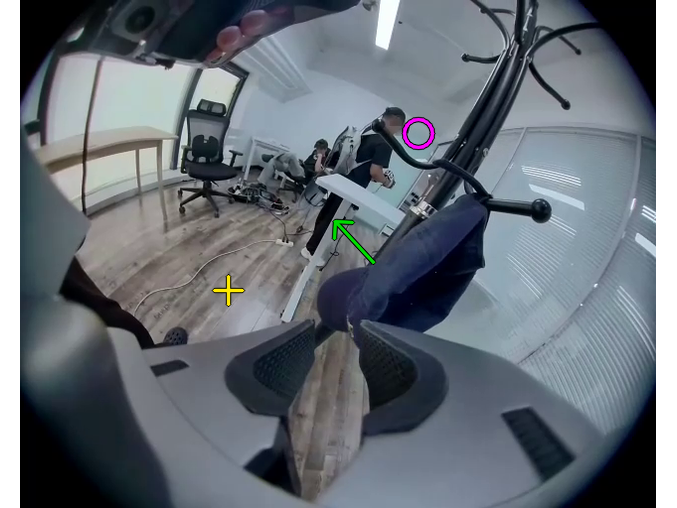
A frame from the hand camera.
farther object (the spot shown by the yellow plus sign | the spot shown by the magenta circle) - The spot shown by the magenta circle.
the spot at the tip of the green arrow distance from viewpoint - 29 inches.
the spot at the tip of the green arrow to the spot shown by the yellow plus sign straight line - 32 inches.
